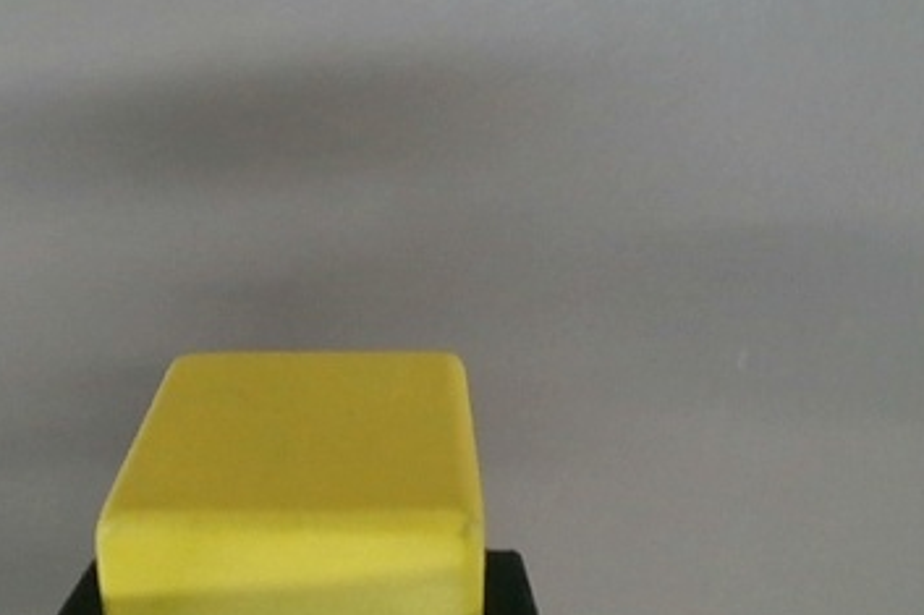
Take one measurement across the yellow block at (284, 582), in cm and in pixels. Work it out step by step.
Actual span ≈ 5.1 cm
Opposite edges: (100, 582), (482, 582)
Apparent span = 482 - 100 = 382 px
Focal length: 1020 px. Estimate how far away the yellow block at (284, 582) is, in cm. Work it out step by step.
Depth = focal length · actual span / apparent span = 1020 · 5.1 / 382 = 13.6 cm
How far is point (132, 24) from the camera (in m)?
0.274
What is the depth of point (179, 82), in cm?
27.8
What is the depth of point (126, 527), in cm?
13.5
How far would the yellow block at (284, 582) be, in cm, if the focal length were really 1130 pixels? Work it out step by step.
Depth = focal length · actual span / apparent span = 1130 · 5.1 / 382 = 15.1 cm
